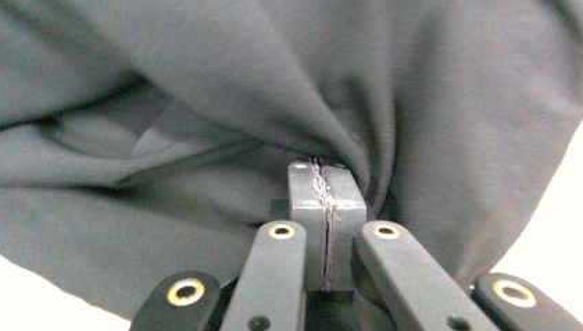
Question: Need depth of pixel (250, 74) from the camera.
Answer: 9.3 cm

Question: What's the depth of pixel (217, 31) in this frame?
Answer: 9.0 cm

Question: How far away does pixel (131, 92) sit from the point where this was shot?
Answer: 13.8 cm

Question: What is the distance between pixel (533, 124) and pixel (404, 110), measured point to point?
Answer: 5.4 cm

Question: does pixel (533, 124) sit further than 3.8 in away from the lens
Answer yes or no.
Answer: yes

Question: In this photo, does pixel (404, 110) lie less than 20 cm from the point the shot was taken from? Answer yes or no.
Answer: yes

